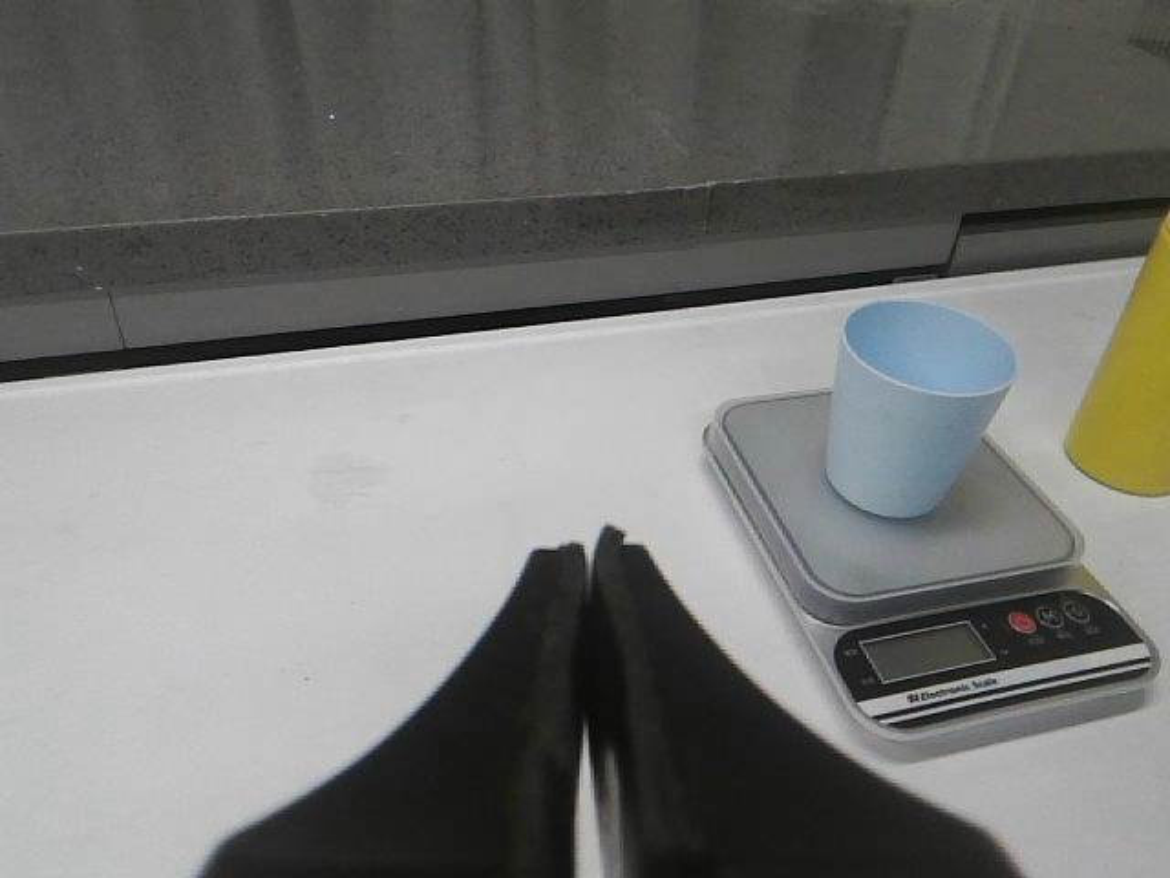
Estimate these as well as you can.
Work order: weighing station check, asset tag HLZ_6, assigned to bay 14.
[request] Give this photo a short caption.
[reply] Blue cup on electronic scale
[request] Check the length of the cup at (x=914, y=408). In inches, please. Answer in a sentence.
[reply] Tip to tip, the cup at (x=914, y=408) measures about 4.0 inches.
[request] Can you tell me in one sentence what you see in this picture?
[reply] A light blue cup sits on an electronic scale on a white surface, with part of a yellow cylindrical object at the right edge, a speckled grey counter behind, and my dark gripper fingers in front.
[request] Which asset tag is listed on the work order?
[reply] The asset tag is HLZ_6.
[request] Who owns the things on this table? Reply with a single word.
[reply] Unknown
